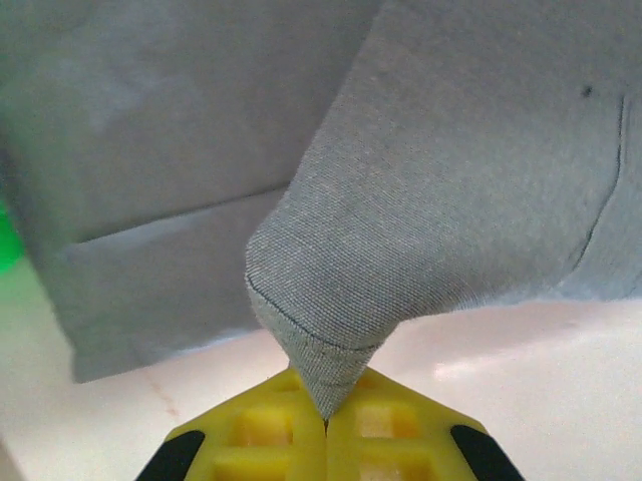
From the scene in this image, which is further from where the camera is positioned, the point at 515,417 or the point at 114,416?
the point at 114,416

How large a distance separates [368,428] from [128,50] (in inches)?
11.04

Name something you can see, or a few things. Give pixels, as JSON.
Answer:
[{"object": "grey shirt", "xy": [451, 169]}]

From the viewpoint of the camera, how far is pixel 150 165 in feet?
0.891

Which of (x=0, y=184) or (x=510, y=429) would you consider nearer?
(x=510, y=429)

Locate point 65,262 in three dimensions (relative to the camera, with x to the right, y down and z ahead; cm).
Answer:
(-20.2, 1.7, 30.9)

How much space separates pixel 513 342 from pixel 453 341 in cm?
3.4

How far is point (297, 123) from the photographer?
240 mm

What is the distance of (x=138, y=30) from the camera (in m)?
0.254

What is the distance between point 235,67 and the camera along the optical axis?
0.243 metres

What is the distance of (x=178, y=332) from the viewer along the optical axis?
29.6cm

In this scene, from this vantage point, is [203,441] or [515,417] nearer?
[203,441]

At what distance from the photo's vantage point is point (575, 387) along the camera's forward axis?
232 millimetres

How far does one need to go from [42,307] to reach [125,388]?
0.320ft

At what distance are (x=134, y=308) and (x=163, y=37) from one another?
194 mm

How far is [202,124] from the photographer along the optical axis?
256mm

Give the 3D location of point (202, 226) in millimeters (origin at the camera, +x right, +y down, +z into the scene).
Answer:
(-82, -9, 272)

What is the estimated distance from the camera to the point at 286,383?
0.080 metres
